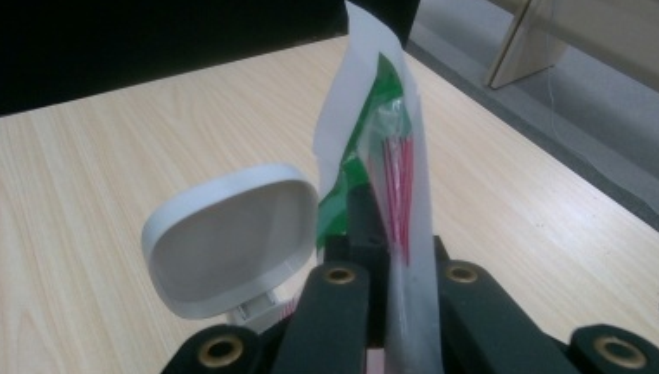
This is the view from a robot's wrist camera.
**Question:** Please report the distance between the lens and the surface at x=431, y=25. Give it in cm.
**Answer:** roughly 211 cm

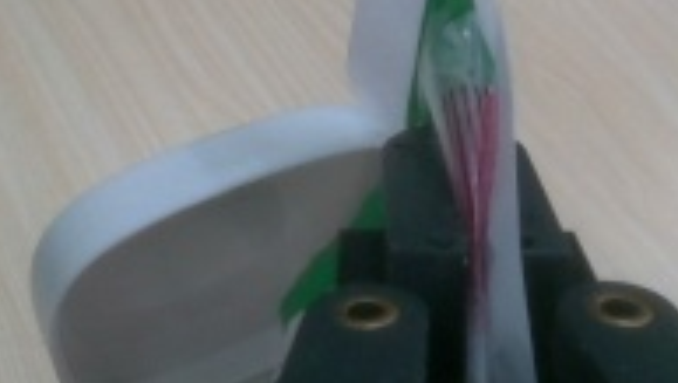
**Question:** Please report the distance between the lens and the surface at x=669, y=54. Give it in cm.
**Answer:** roughly 43 cm

